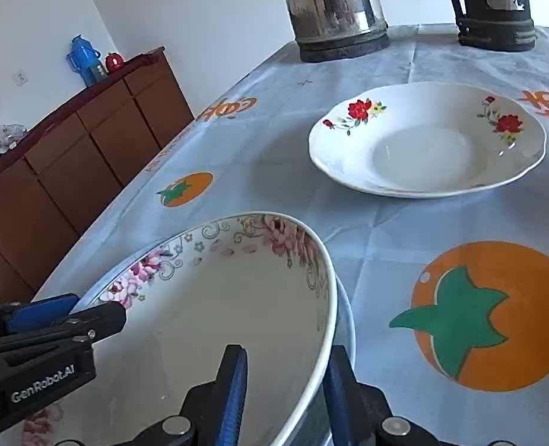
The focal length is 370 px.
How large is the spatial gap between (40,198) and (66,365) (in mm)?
1847

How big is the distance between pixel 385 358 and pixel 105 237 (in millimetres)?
278

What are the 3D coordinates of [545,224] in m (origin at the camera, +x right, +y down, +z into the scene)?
(0.164, -0.004, 0.178)

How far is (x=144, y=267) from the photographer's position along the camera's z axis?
0.210 metres

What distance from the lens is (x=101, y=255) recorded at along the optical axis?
303 millimetres

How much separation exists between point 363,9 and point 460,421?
580 millimetres

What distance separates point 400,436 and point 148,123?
2375 mm

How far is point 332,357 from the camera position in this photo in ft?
0.350

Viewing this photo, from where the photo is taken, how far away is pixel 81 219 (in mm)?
1806

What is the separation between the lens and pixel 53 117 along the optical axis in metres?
1.761

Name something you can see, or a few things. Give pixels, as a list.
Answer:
- blue-grey dish [346, 322]

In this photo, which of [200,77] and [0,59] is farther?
[200,77]

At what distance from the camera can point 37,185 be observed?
155.7 centimetres

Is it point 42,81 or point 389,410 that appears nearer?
point 389,410

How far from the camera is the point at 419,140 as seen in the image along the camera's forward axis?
0.283 meters

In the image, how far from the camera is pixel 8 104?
1716 millimetres

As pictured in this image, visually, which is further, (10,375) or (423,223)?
(423,223)

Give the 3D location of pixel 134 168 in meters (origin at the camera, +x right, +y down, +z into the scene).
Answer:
(-0.860, -0.348, 2.123)
